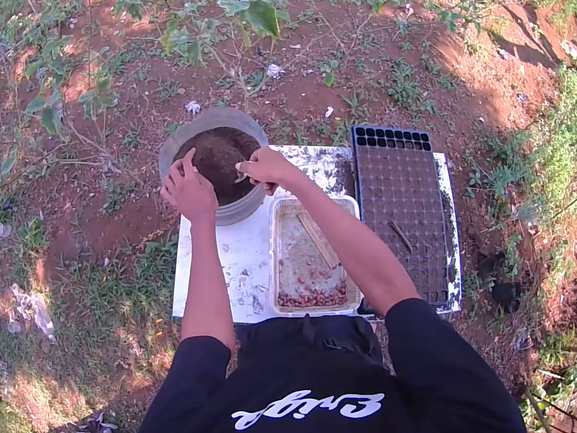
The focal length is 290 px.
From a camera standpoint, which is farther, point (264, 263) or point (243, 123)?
point (264, 263)

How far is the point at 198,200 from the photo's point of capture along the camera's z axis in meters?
0.538

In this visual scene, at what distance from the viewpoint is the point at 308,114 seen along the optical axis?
1.611 metres

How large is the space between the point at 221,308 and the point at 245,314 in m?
0.326

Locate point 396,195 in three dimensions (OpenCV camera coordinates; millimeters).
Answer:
(304, -52, 778)

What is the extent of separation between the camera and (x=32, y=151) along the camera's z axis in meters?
1.565

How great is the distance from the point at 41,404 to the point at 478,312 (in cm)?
291.4

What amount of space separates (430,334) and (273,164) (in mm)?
366

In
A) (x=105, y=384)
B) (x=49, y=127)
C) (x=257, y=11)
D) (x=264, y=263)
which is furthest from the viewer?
(x=105, y=384)

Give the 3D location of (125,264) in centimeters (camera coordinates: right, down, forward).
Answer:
(-88.5, 28.4, 142.6)

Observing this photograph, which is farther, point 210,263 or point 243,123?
point 243,123

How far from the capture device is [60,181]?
158.9 cm

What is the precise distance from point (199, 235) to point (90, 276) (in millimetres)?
1343

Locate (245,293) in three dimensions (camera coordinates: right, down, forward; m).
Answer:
(-0.107, 0.198, 0.732)

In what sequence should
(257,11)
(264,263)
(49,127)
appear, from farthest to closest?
1. (264,263)
2. (49,127)
3. (257,11)

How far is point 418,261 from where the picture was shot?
73.3 centimetres

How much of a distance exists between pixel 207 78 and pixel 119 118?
67.2 centimetres

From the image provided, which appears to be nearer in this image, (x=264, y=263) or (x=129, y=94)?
(x=264, y=263)

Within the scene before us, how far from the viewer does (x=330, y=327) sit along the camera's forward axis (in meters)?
0.538

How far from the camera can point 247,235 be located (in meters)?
0.774

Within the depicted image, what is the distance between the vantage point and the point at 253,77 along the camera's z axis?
173.2 centimetres

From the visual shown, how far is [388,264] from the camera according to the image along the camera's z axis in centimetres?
38.6

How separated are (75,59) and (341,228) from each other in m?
2.642
